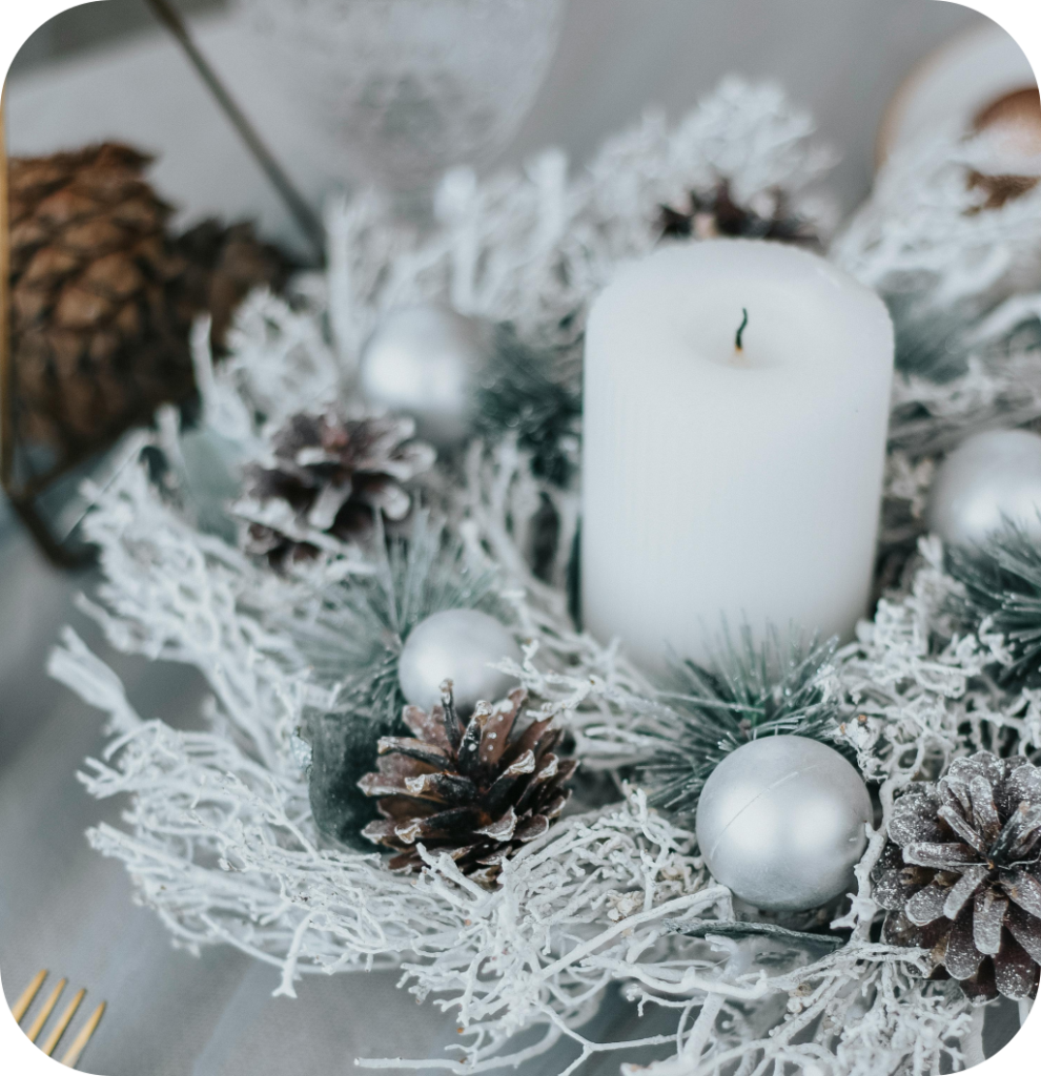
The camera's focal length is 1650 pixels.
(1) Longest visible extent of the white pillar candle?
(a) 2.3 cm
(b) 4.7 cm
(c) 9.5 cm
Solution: (c) 9.5 cm
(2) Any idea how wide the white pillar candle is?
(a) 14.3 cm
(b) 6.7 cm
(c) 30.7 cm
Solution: (b) 6.7 cm
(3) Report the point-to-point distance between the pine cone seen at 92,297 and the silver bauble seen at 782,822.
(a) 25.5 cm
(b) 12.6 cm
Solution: (a) 25.5 cm
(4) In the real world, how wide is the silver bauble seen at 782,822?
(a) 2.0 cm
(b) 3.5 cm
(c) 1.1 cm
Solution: (b) 3.5 cm
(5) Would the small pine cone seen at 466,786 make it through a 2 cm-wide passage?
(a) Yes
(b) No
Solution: (b) No
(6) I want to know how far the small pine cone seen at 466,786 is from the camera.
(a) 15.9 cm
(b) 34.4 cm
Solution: (b) 34.4 cm
